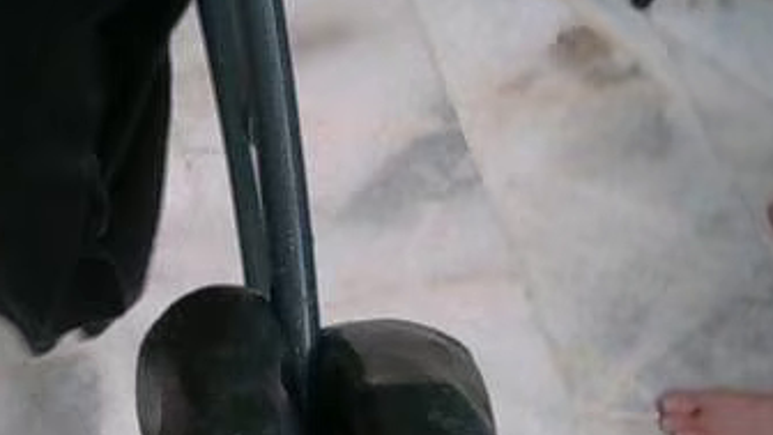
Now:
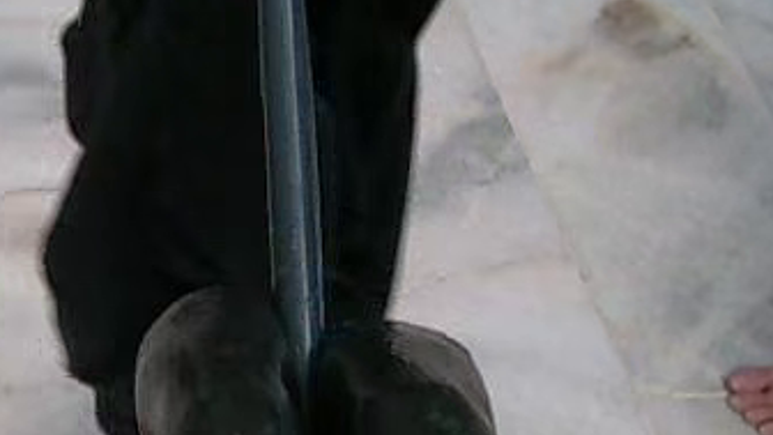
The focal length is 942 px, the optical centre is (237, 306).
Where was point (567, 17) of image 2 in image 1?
[524, 40]
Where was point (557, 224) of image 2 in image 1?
[506, 242]
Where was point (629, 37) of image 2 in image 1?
[582, 64]
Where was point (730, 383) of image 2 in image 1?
[662, 405]
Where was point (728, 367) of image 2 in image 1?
[661, 389]
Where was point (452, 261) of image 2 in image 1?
[403, 272]
